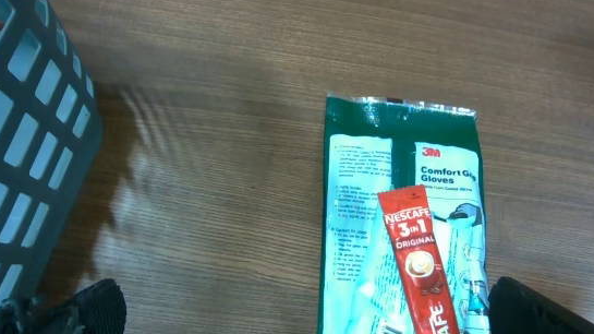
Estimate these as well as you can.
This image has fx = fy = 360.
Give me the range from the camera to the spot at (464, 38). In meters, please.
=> 0.354 m
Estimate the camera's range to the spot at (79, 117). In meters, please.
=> 0.233 m
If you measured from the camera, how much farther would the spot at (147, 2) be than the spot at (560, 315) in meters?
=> 0.272 m
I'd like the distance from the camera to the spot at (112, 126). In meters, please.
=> 0.292 m
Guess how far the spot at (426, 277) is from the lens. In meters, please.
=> 0.216 m
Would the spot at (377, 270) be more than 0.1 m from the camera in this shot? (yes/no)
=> yes
